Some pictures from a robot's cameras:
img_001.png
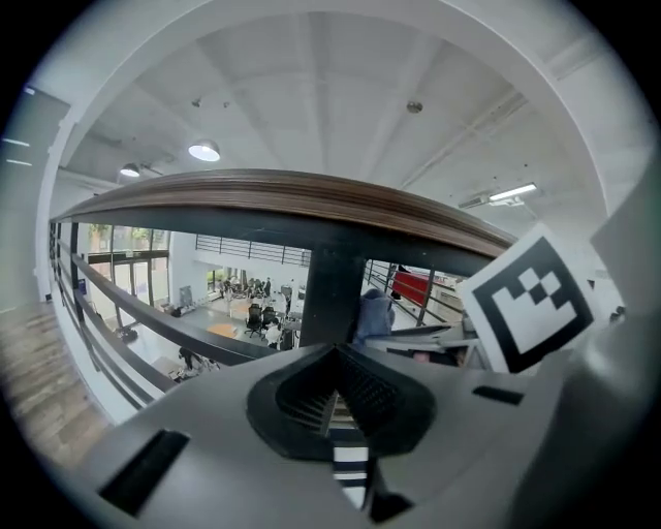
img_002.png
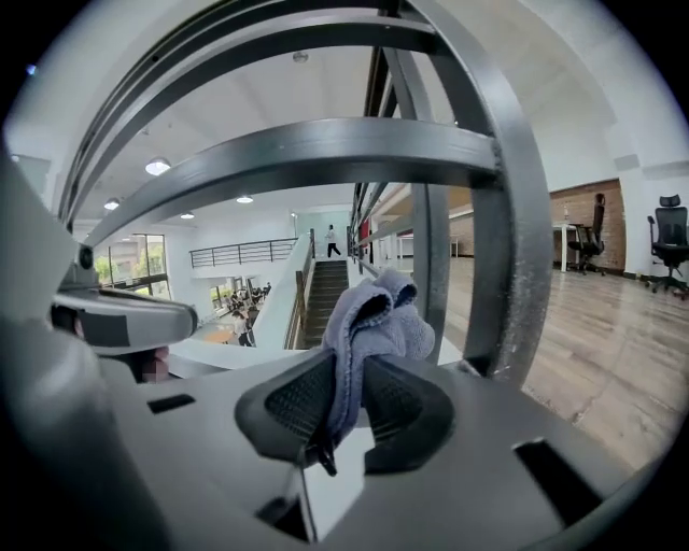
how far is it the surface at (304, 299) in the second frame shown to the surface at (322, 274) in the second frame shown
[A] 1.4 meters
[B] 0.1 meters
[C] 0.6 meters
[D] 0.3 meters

A

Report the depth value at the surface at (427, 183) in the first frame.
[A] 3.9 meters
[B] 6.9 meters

A

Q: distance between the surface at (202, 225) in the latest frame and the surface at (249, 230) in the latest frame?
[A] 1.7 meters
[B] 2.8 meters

B

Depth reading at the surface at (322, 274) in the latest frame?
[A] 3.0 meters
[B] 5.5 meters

B

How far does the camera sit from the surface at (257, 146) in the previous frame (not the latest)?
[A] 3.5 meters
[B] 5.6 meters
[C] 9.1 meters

A

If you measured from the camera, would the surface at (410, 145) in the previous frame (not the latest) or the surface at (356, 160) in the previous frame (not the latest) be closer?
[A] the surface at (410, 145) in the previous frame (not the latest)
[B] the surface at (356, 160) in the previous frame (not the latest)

A

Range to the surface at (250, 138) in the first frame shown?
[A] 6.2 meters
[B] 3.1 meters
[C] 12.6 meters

B

